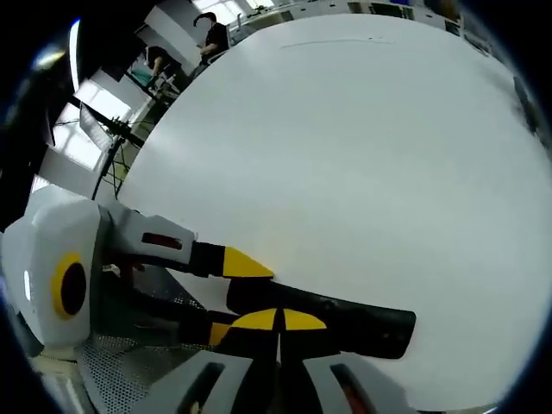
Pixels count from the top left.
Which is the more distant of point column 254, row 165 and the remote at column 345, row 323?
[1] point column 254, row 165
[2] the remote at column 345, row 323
[1]
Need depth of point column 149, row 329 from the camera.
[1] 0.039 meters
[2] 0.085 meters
[2]
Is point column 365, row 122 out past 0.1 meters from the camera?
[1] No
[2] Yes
[2]
